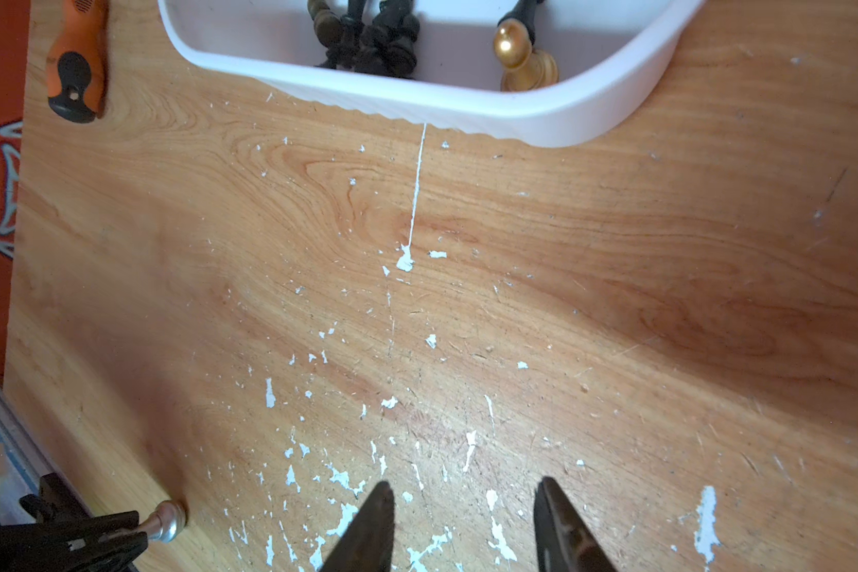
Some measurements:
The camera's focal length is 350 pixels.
1. To get the tool pointing straight at the gold pawn at pixel column 530, row 65, which way do I go and by how much (centimetres)? Positive means right and down.
2.4, -10.5
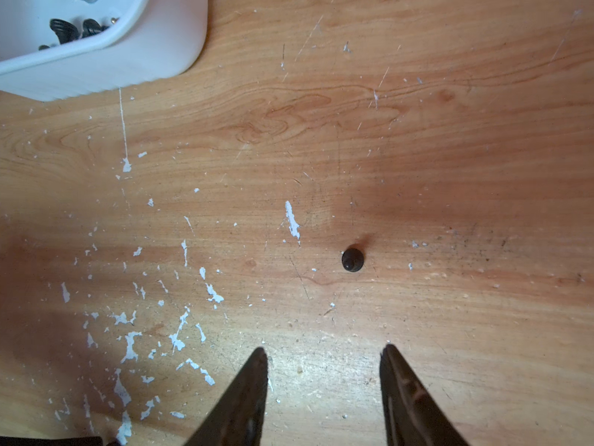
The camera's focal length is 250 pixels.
2. To get the tool pointing straight at the white storage box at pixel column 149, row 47, which way do I go and by how much (centimetres)? Use signs: + is right and down.
-12.8, -11.0
